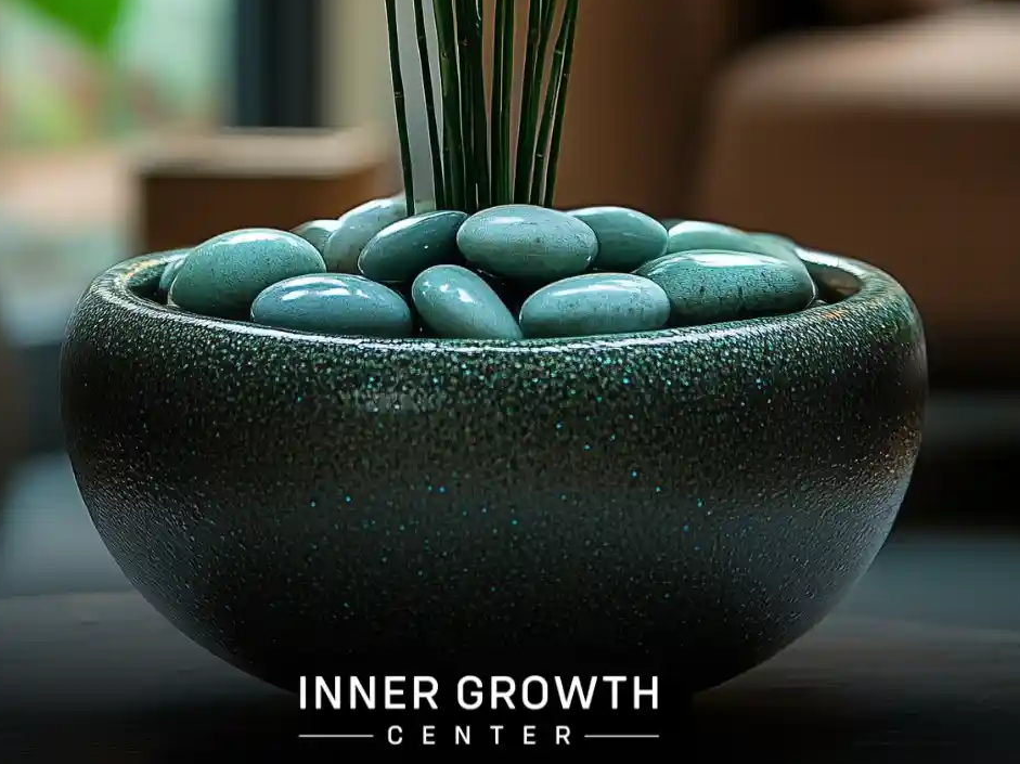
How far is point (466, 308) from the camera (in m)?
1.644
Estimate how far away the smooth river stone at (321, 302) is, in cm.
164.9
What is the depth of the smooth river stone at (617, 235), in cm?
172.2
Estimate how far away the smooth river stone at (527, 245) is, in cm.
167.3
